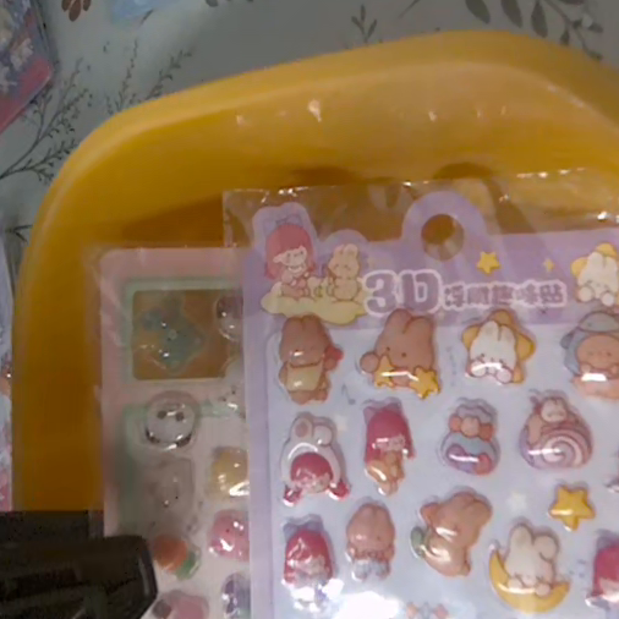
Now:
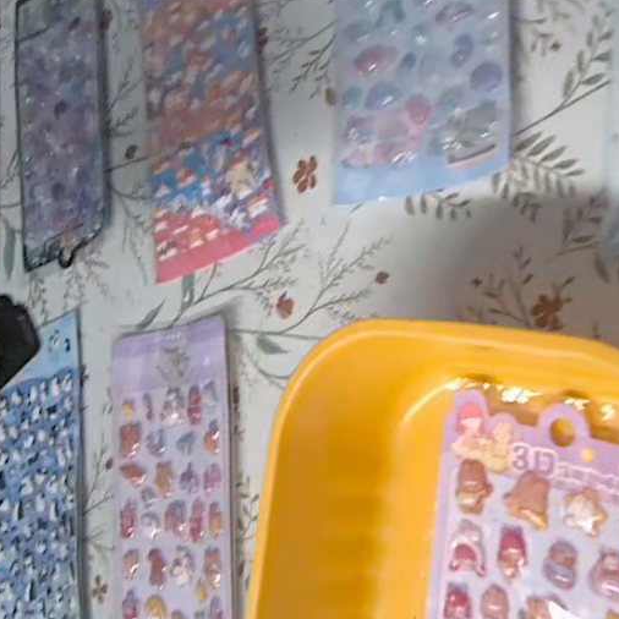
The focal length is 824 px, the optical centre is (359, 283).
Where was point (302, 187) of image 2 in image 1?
[74, 13]
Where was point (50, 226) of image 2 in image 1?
out of view
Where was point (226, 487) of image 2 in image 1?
hidden
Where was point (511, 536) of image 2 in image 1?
[384, 418]
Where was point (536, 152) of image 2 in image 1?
out of view
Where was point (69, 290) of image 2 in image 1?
out of view
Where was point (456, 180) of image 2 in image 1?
out of view
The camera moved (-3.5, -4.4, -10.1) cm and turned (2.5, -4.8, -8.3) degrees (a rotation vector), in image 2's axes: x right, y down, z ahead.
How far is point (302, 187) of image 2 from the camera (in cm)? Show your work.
In image 1: (74, 13)
Lens distortion: small, but non-square pixels can throw off triangulation
Depth by eye ≈ 40.3 cm
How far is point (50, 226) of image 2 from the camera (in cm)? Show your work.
In image 1: out of view, so can't triangulate
Depth by eye ≈ 53.2 cm
